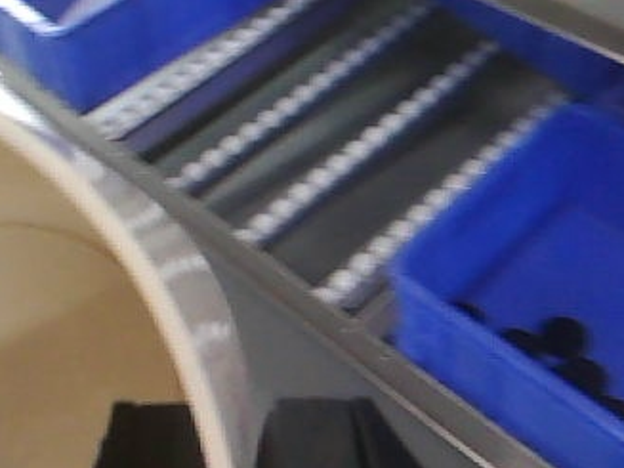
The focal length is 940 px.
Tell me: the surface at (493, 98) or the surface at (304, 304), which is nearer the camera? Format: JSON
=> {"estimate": "surface at (304, 304)"}
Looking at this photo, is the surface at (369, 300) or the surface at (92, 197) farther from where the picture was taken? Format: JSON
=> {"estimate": "surface at (369, 300)"}
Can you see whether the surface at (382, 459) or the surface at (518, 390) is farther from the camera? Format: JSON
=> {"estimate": "surface at (518, 390)"}
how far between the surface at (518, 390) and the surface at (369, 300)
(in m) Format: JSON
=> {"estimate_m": 0.29}
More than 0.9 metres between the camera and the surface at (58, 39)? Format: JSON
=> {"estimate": true}
